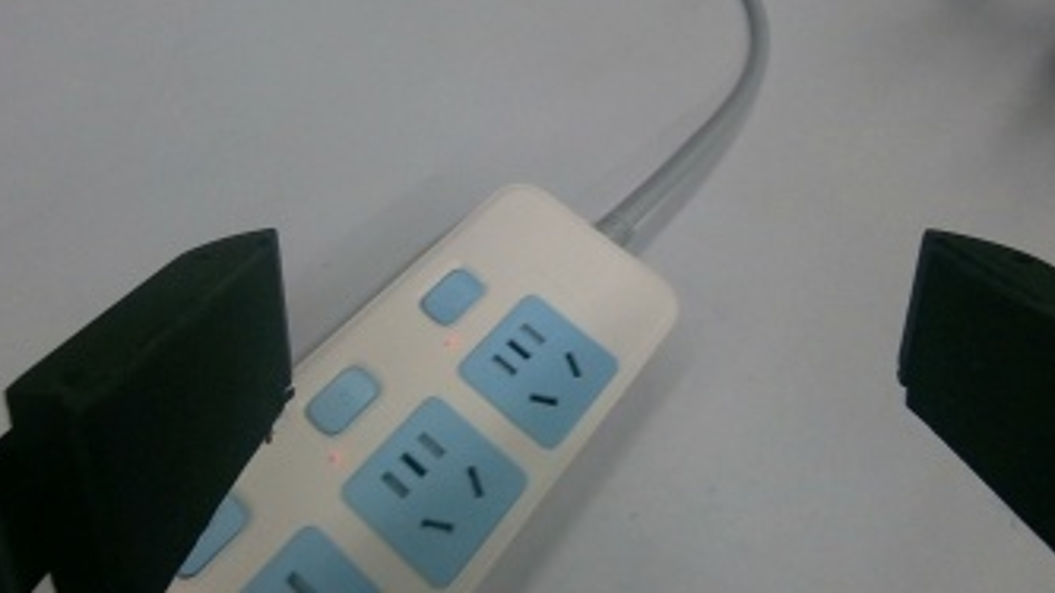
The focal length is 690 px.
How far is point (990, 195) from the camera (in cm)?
30.4
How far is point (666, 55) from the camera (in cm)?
32.3
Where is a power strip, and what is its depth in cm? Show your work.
Pixel: (464, 382)
Endpoints: (310, 355), (528, 518)
Size in pixels = sqrt((528 - 310)^2 + (518 - 355)^2) = 272 px
Real size: about 7.2 cm
Depth = focal length * real size / size in pixels = 690 * 7.2 / 272 = 18.3 cm
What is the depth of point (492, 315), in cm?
20.2
